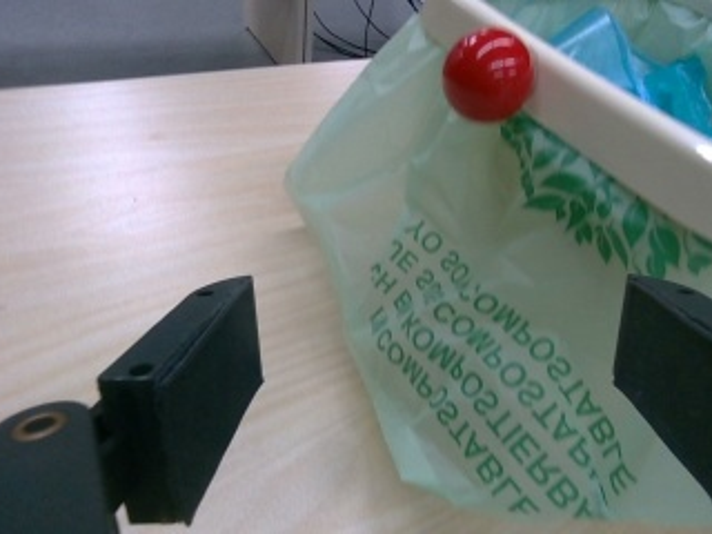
Give the depth of the red knob located at (486, 74) relative to the camera. Answer in centimetres. Reply in plain English. Answer: The red knob located at (486, 74) appears at a camera distance of 12.5cm.
ok so the printed bag located at (486, 323) and the surface at (270, 208), which one is further away from the camera in this shot
Reply in plain English. Answer: Between the printed bag located at (486, 323) and the surface at (270, 208), the greater distance from the camera belongs to the surface at (270, 208).
How far off is the surface at (434, 228) from the red knob located at (486, 74)? Answer in centimetres. Reply in plain English. Answer: The surface at (434, 228) lies at a distance from the red knob located at (486, 74) of about 6.6cm.
